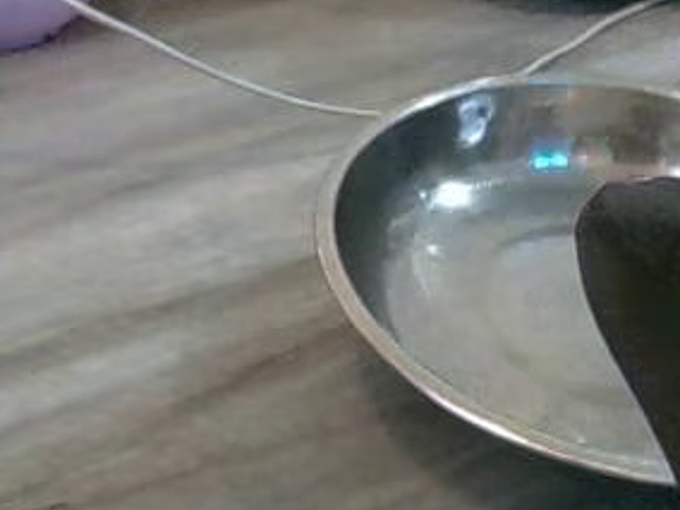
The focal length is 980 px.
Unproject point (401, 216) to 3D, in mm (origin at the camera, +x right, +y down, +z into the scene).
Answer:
(20, -13, 328)

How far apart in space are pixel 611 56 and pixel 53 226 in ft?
0.975

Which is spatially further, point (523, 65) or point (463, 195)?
point (523, 65)

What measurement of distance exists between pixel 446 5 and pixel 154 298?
346 millimetres

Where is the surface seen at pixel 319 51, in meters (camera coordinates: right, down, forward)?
(-0.011, -0.112, 0.527)

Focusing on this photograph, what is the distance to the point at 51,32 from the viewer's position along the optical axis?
554 millimetres

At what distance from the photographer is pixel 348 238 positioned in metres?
0.296

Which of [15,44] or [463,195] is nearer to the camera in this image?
[463,195]

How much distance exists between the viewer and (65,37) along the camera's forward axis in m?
0.565

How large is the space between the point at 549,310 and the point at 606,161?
69 millimetres

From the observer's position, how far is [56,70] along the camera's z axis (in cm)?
51.3

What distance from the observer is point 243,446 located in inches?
10.05

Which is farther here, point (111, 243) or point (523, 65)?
point (523, 65)

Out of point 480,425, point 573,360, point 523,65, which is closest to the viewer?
point 480,425

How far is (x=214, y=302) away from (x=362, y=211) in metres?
0.055

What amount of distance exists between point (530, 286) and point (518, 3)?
326 millimetres

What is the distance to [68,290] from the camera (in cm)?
32.1

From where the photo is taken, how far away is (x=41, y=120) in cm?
45.2

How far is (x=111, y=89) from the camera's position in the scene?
0.484 m

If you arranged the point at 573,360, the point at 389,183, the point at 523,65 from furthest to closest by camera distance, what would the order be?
the point at 523,65 > the point at 389,183 > the point at 573,360

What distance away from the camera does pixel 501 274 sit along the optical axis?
1.033 ft

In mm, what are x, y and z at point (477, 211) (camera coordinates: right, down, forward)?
(46, -15, 336)

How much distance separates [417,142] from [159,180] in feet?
0.379
